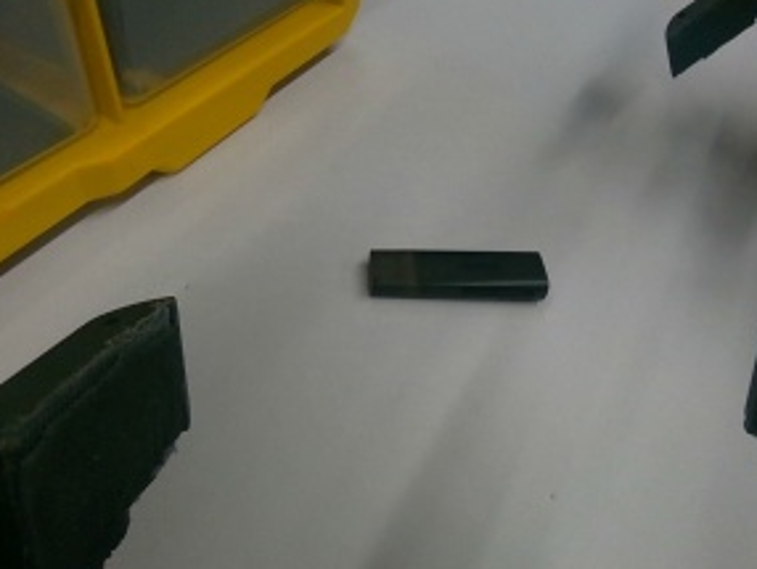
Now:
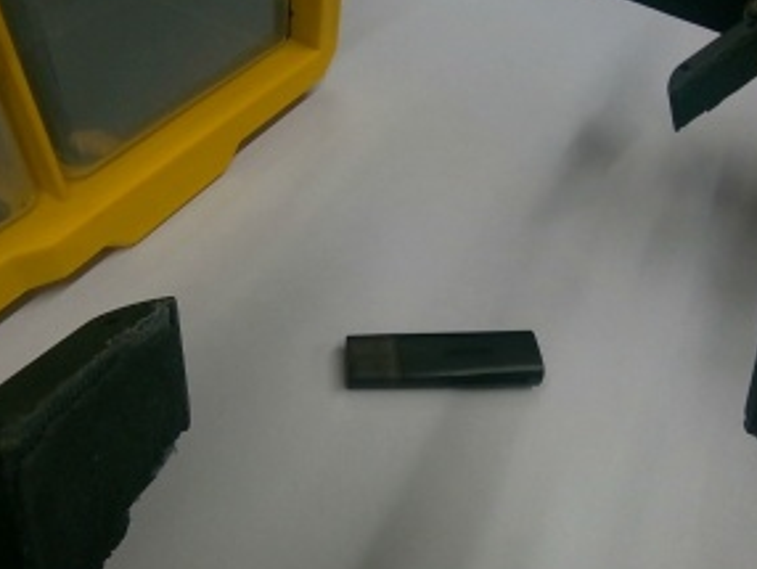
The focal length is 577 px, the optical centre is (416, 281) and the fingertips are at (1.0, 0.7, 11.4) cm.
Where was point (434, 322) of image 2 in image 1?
[448, 245]
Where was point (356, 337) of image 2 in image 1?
[378, 252]
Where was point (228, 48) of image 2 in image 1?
[262, 0]
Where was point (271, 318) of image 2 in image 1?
[302, 236]
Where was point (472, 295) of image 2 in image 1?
[483, 223]
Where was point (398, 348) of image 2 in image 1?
[417, 261]
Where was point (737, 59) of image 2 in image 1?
[731, 8]
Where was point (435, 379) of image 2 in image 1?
[450, 289]
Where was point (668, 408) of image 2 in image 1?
[661, 328]
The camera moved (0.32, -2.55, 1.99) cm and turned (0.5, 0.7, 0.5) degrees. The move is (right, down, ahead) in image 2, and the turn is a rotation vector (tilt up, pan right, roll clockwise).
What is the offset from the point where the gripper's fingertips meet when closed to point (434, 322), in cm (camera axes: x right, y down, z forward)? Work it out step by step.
Same point in image 1: (448, 245)
Lens distortion: small
Corrected for the turn = (448, 245) rotated by (-0.5, -0.7, -0.5) degrees = (441, 250)
Parallax in y = 250 − 322 = -72 px
Pixels from centre = 250 − 281 = -31 px
Depth = (focal length × move down − pixels from centre × move ahead) ÷ parallax = (577 × (-2.55) − (-31) × 1.99) ÷ (-72) = (-1471.35 − (-61.69)) ÷ (-72) = -1409.66 ÷ (-72) = 19.6 cm
Right of the camera = (x − centre x) × depth ÷ focal length = (434 − 416) × 19.6 ÷ 577 = 0.6 cm
Down from the camera = (y − centre y) × depth ÷ focal length = (322 − 281) × 19.6 ÷ 577 = 1.4 cm
From the fingertips = (right, down, depth) − fingertips = (0.6, 1.4, 19.6) − (1.0, 0.7, 11.4) = (-0.4, 0.7, 8.2) cm
Between the fingers? no
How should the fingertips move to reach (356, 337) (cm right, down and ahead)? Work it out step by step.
Same point in image 1: (378, 252)
Lens distortion: small
Corrected for the turn = (378, 252) rotated by (-0.5, -0.7, -0.5) degrees = (371, 257)
Parallax in y = 257 − 337 = -80 px
Pixels from centre = 257 − 281 = -24 px
Depth = (focal length × move down − pixels from centre × move ahead) ÷ parallax = (577 × (-2.55) − (-24) × 1.99) ÷ (-80) = (-1471.35 − (-47.76)) ÷ (-80) = -1423.59 ÷ (-80) = 17.8 cm
Right of the camera = (x − centre x) × depth ÷ focal length = (356 − 416) × 17.8 ÷ 577 = -1.9 cm
Down from the camera = (y − centre y) × depth ÷ focal length = (337 − 281) × 17.8 ÷ 577 = 1.7 cm
From the fingertips = (right, down, depth) − fingertips = (-1.9, 1.7, 17.8) − (1.0, 0.7, 11.4) = (-2.9, 1.0, 6.4) cm
Between the fingers? no
